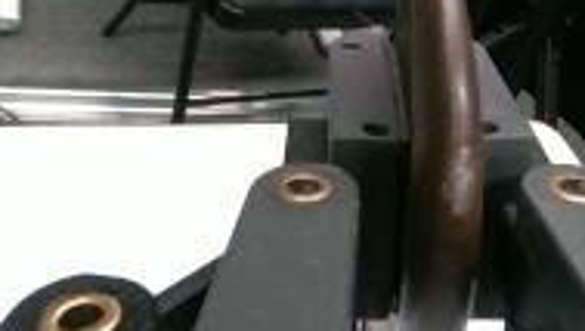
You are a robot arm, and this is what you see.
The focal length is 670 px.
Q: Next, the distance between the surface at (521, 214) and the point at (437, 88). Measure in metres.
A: 0.02
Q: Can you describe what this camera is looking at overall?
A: Dark gripper parts fill the lower part of the view, with a brown, rounded, glossy object standing upright among them. A plain white surface lies to the left. Behind it are a grey floor and the dark legs of some furniture.
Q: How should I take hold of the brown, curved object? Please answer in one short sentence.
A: Grip it gently but firmly around its sides, since its smooth surface could slip.
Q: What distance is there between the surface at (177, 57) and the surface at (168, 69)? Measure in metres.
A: 0.05
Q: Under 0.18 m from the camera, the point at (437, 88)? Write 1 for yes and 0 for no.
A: 1
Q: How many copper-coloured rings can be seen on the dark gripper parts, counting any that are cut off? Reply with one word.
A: Three
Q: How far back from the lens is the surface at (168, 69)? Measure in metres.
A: 1.49
